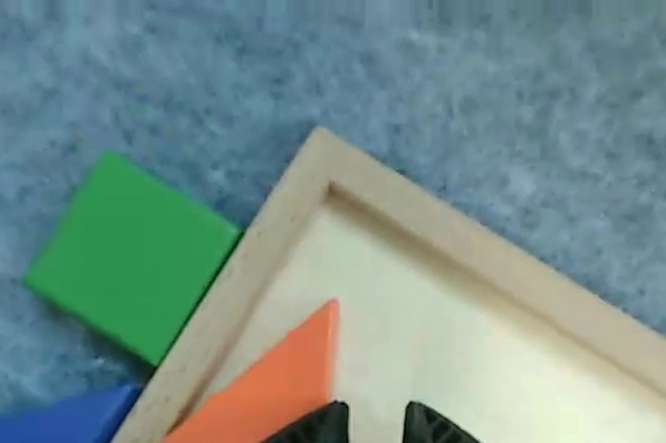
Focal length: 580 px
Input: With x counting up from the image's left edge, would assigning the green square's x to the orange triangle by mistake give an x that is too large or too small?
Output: Too small.
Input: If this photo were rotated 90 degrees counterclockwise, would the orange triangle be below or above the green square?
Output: Above.
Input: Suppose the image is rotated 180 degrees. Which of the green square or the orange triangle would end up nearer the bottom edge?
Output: The green square.
